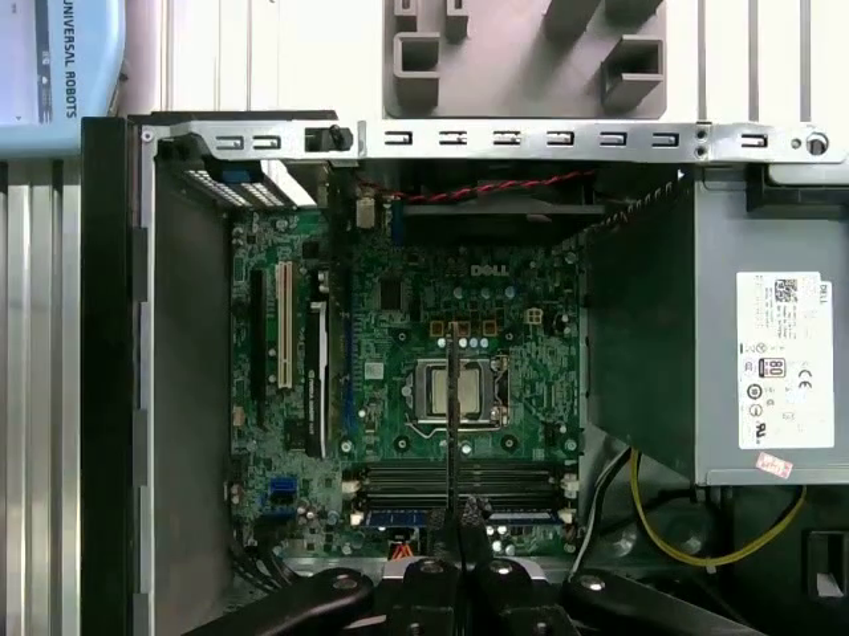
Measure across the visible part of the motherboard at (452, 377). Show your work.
Real size ≈ 24.3 cm
Edges: (232, 377), (579, 377)
Size in pixels = 579 − 232 = 347 px
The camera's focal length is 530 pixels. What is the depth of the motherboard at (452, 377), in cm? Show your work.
Depth = focal length × real size ÷ size in pixels = 530 × 24.3 ÷ 347 = 37.1 cm
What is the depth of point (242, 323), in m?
0.368
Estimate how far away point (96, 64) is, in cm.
34.0
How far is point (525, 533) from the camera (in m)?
0.368
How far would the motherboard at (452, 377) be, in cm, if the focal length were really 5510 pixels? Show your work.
Depth = focal length × real size ÷ size in pixels = 5510 × 24.3 ÷ 347 = 385.9 cm
